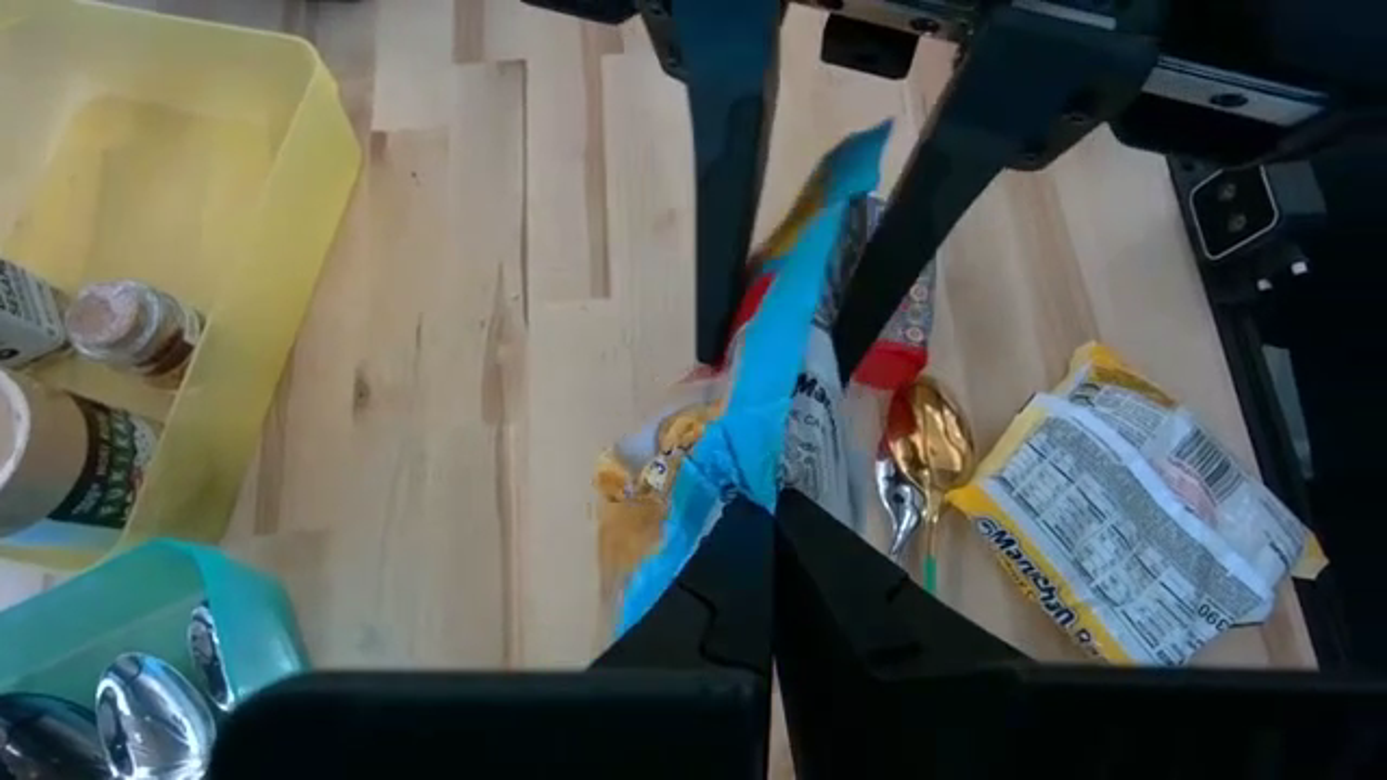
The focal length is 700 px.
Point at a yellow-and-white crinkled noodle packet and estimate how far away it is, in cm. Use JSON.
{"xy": [1143, 538], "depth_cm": 29.6}
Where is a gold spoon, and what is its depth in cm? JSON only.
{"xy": [926, 425], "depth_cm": 33.9}
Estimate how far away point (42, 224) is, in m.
0.373
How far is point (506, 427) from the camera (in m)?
0.347
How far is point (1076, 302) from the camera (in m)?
0.371
